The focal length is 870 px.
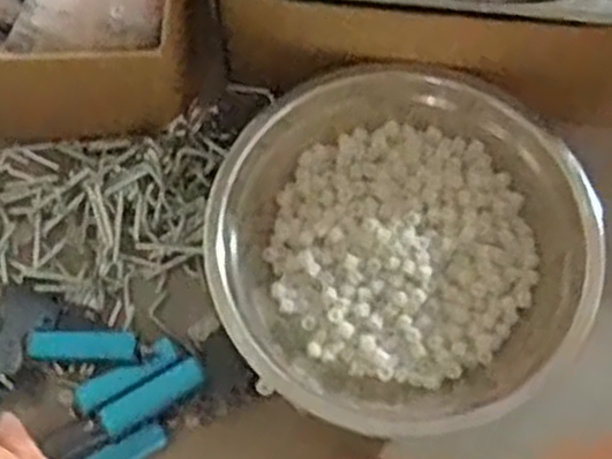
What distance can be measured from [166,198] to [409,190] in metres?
0.17

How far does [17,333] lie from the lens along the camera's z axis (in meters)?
0.60

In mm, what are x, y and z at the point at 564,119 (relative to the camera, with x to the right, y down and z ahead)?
(198, -84, 669)

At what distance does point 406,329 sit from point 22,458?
26.0 centimetres

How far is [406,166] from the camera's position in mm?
626

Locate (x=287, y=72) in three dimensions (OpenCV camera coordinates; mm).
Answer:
(-15, -126, 702)

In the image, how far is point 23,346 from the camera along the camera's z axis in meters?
0.59

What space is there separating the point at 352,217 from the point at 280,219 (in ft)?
0.17

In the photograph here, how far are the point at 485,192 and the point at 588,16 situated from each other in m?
0.14

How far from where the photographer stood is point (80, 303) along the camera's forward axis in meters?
0.62

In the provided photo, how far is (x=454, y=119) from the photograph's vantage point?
62.1 centimetres

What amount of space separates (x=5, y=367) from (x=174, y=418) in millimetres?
120

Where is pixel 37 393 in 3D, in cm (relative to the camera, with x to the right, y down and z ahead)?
(-18.2, 11.1, 59.3)

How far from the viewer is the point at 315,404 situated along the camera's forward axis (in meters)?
0.54

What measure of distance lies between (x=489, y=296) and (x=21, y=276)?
1.090ft

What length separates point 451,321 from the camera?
1.979 feet

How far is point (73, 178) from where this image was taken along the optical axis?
0.63 meters

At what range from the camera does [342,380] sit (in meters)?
0.60
